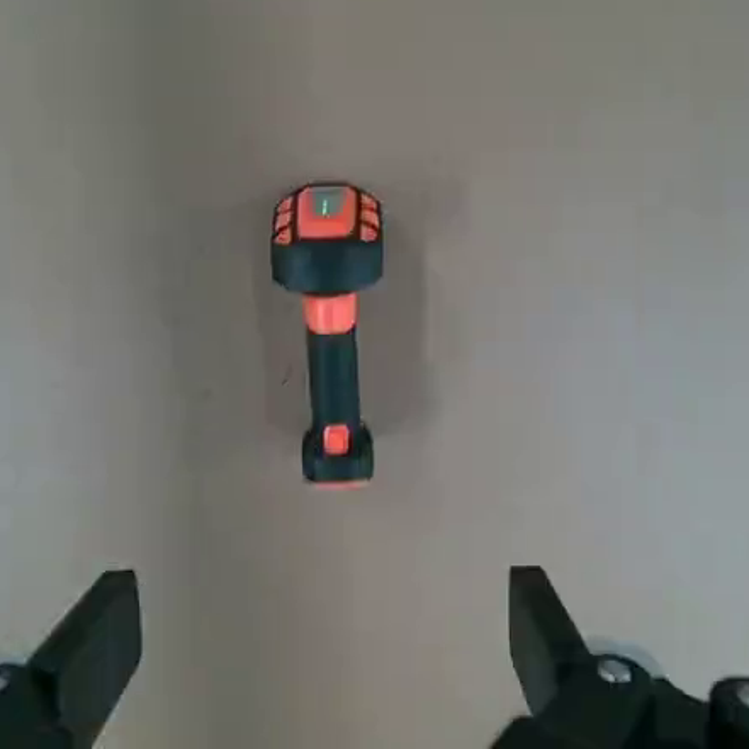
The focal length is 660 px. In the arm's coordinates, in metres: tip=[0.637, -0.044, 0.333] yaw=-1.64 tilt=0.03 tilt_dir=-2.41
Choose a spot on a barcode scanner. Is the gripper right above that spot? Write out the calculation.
Barcode scanner: pixel (326, 337)
Going straight down, the gripper lands at: (344, 374)
Offset right in the image ≈ -0.010 m
Offset up in the image ≈ 0.025 m
Image right, in the arm's axes = (cos(yaw), sin(yaw)) = (cos(-1.64), sin(-1.64)) = (-0.069, -0.998)
Image up, in the arm's axes = (-sin(yaw), cos(yaw)) = (0.998, -0.069)
Move = offset right * image right + offset up * image up = -0.010 * (-0.069, -0.998) + 0.025 * (0.998, -0.069) = (0.026, 0.008) m
New position = tip + move = (0.637, -0.044) + (0.026, 0.008) = (0.663, -0.036) m
Distance to move = sqrt(0.026^2 + 0.008^2) = 0.027 m
Lined up (within 0.02 m)? 0.027 >= 0.02, so no
